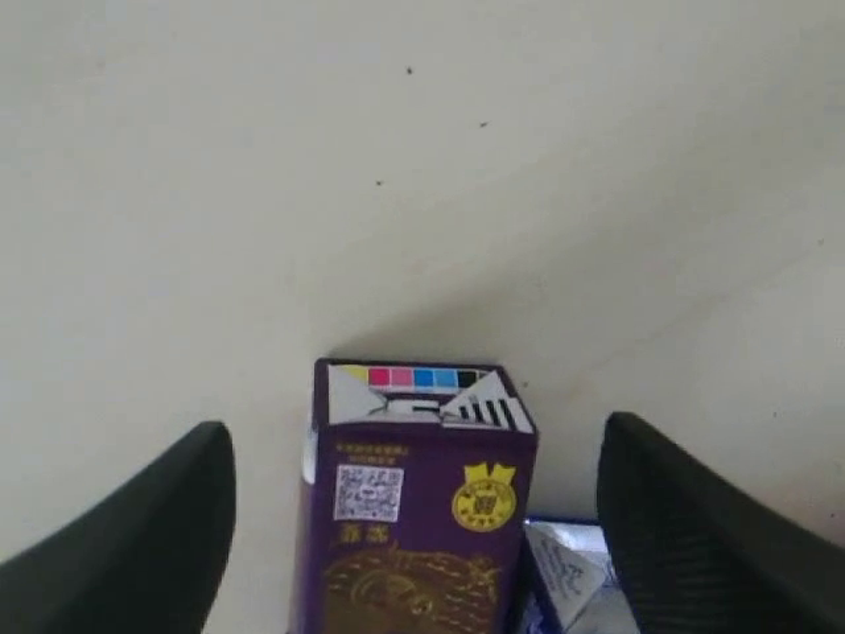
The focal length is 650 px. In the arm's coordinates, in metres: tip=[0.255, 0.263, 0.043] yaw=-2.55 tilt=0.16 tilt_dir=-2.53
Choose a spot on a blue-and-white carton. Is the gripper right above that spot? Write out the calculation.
Blue-and-white carton: at (568, 581)
Where the gripper would land: (402, 407)
Offset right in the picture ~ 0.041 m
Offset up in the picture ~ -0.049 m
Picture right, in the arm's axes = (cos(yaw), sin(yaw)) = (cos(-2.55), sin(-2.55)) = (-0.830, -0.558)
Picture up, in the arm's axes = (-sin(yaw), cos(yaw)) = (0.558, -0.830)
Move = offset right * picture right + offset up * picture up = 0.041 * (-0.830, -0.558) + (-0.049) * (0.558, -0.830) = (-0.061, 0.018) m
New position = tip + move = (0.255, 0.263) + (-0.061, 0.018) = (0.194, 0.281) m
Distance to move = sqrt((-0.061)**2 + 0.018**2) = 0.064 m
Lined up (within 0.02 m)? 0.064 >= 0.02, so no
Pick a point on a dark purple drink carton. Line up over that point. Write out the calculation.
Dark purple drink carton: at (416, 517)
Where the gripper would land: (402, 407)
Offset right in the picture ~ 0.002 m
Offset up in the picture ~ -0.023 m
Picture right, in the arm's axes = (cos(yaw), sin(yaw)) = (cos(-2.55), sin(-2.55)) = (-0.830, -0.558)
Picture up, in the arm's axes = (-sin(yaw), cos(yaw)) = (0.558, -0.830)
Move = offset right * picture right + offset up * picture up = 0.002 * (-0.830, -0.558) + (-0.023) * (0.558, -0.830) = (-0.014, 0.018) m
New position = tip + move = (0.255, 0.263) + (-0.014, 0.018) = (0.241, 0.281) m
Distance to move = sqrt((-0.014)**2 + 0.018**2) = 0.023 m
Lined up before the move (within 0.02 m)? 0.023 >= 0.02, so no
